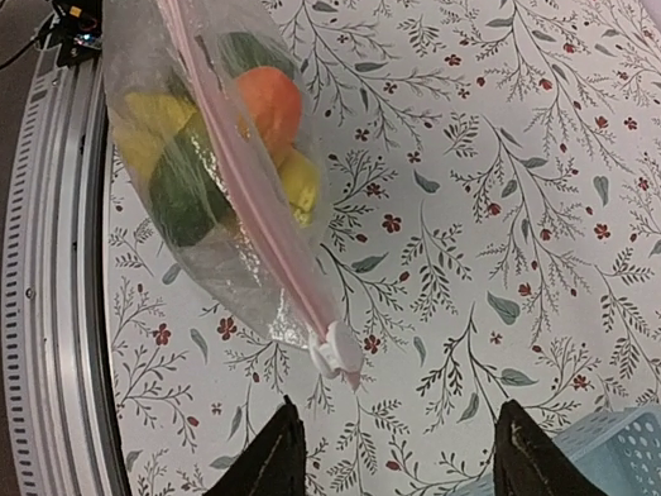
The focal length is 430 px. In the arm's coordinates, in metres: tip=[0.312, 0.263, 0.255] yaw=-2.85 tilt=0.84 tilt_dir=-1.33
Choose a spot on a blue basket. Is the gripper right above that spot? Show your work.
Blue basket: at (627, 451)
Going straight down, the gripper lands at: (382, 386)
Error right in the image ≈ 0.200 m
Error up in the image ≈ -0.076 m
Image right, in the arm's axes = (cos(yaw), sin(yaw)) = (cos(-2.85), sin(-2.85)) = (-0.958, -0.287)
Image up, in the arm's axes = (-sin(yaw), cos(yaw)) = (0.287, -0.958)
Move = error right × image right + error up × image up = 0.200 × (-0.958, -0.287) + (-0.076) × (0.287, -0.958) = (-0.213, 0.015) m
Goal = tip + move = (0.312, 0.263) + (-0.213, 0.015) = (0.099, 0.278) m
Distance to move = √((-0.213)² + 0.015²) = 0.214 m
Lined up (within 0.02 m)? 0.214 ≥ 0.02, so no
